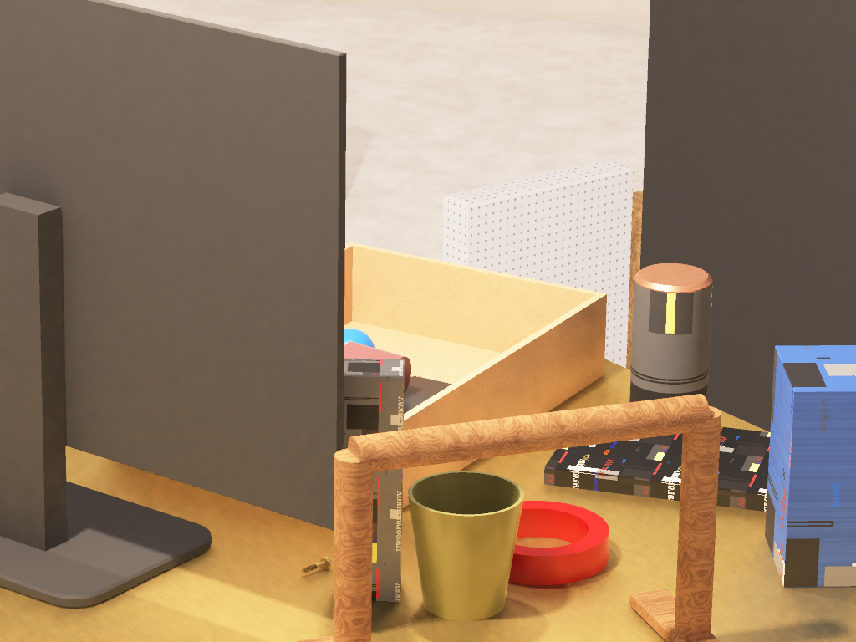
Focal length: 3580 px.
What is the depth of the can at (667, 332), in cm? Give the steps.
Physical size: about 6.5 cm
Opposite edges: (632, 331), (709, 334)
Size in the image = sqrt((709 - 632)^2 + (334 - 331)^2) = 77 px
Depth = focal length * physical size / size in the image = 3580 * 6.5 / 77 = 302.2 cm
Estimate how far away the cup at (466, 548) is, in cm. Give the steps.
Physical size: about 11.5 cm
Opposite edges: (466, 471), (466, 620)
Size in the image = 620 - 471 = 149 px
Depth = focal length * physical size / size in the image = 3580 * 11.5 / 149 = 276.3 cm
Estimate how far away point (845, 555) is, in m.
2.709
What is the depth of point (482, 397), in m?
2.935
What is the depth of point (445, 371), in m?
3.128
